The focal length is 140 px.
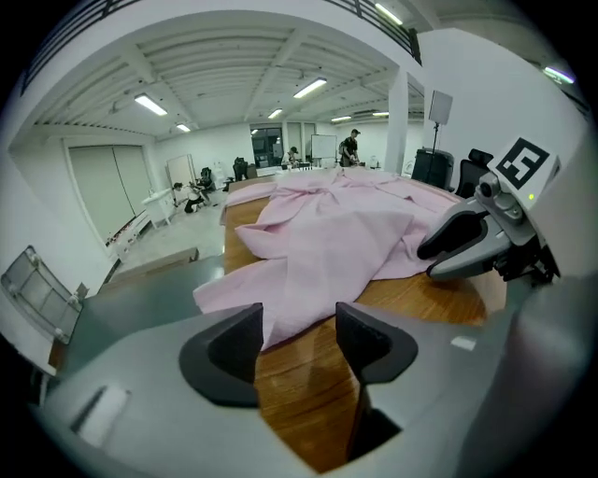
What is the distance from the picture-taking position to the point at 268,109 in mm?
4075

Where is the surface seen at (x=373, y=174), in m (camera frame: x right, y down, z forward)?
(0.410, -0.332, 0.665)

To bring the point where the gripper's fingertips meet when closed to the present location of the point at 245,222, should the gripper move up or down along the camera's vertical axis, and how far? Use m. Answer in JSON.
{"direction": "up", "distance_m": 0.083}

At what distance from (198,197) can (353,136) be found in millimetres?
4704

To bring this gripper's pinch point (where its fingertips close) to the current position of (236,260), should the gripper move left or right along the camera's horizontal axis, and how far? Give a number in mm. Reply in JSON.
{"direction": "left", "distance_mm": 96}

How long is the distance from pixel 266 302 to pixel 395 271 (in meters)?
0.16

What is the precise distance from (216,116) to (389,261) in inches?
243.41

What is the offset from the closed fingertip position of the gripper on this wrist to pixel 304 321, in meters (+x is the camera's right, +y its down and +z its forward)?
(-0.001, 0.025, 0.007)

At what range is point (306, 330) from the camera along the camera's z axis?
0.11m

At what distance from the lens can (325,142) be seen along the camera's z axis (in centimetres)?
481.1

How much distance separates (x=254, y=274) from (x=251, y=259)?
0.04 m

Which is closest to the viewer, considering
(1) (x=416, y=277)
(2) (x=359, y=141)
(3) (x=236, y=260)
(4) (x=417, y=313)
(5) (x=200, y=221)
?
(4) (x=417, y=313)

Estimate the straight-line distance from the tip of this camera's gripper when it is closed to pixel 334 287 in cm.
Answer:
5.1

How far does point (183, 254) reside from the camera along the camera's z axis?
5.503 feet

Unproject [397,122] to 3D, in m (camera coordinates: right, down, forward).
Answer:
(1.551, -1.745, 1.531)

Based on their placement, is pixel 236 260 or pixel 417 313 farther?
pixel 236 260

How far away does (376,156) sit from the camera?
5069 millimetres

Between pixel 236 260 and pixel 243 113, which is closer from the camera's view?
pixel 236 260

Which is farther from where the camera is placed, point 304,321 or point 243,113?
point 243,113

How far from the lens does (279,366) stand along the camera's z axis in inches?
3.47

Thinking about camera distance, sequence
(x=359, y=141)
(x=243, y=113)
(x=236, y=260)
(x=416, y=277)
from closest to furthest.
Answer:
(x=416, y=277) → (x=236, y=260) → (x=243, y=113) → (x=359, y=141)

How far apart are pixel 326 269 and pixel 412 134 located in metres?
6.49

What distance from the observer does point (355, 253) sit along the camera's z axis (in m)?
0.18

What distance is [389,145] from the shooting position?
1.82 m

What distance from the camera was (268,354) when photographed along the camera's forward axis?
9.7cm

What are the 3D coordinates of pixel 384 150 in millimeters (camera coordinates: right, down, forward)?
(3532, -3437, 4619)

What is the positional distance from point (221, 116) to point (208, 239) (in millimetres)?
4716
